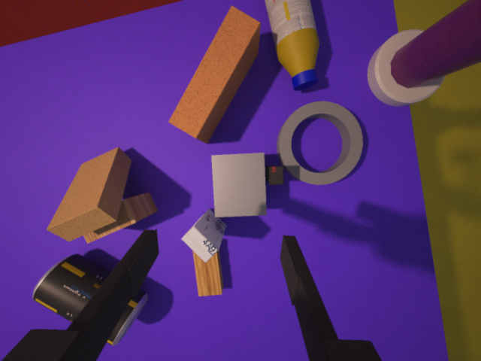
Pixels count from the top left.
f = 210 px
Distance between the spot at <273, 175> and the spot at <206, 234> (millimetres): 99
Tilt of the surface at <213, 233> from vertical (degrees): 0
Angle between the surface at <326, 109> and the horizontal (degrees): 1
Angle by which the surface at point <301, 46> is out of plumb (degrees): 65
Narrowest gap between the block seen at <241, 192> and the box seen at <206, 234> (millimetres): 11
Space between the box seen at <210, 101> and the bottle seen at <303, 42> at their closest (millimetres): 20
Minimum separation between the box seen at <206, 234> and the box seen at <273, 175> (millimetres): 86
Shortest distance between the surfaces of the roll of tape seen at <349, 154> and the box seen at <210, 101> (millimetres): 78
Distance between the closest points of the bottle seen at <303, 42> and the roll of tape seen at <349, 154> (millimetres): 22
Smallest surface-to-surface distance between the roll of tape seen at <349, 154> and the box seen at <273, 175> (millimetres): 7
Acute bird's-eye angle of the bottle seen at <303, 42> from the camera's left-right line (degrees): 76
